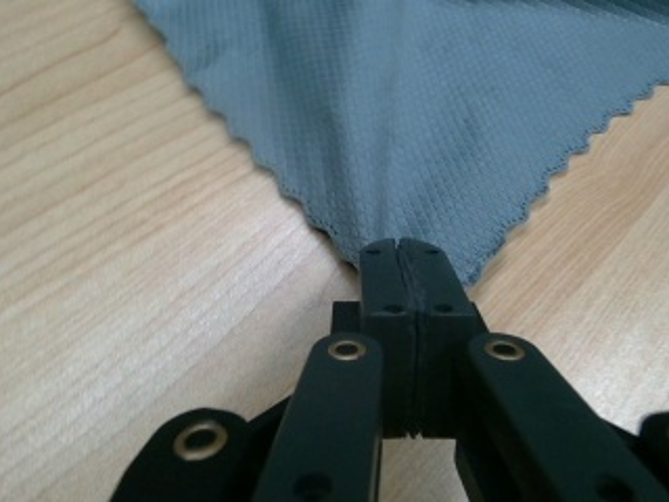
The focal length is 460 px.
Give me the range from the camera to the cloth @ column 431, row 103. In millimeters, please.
146 mm

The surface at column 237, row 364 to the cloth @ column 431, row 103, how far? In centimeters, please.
10.0 cm

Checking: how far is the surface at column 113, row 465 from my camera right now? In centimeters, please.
10.3 cm

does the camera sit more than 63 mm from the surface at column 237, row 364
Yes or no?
yes

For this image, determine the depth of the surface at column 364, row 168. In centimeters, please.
12.1 cm

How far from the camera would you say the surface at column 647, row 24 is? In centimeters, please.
17.8 cm

